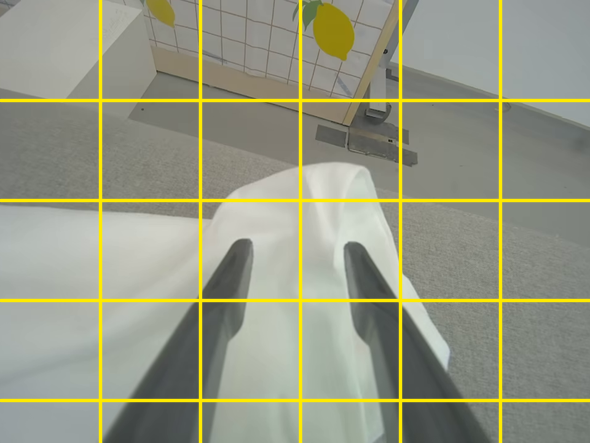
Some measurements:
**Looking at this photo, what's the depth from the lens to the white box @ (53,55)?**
~475 millimeters

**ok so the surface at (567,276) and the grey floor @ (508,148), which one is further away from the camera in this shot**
the grey floor @ (508,148)

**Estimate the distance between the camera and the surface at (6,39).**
~476 millimeters

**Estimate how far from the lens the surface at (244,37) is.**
~585 millimeters

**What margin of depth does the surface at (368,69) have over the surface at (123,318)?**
~462 millimeters

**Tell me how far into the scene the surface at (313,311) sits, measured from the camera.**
~141 millimeters

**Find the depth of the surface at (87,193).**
~163 millimeters

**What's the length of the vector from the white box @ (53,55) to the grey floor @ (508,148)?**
~1048 millimeters

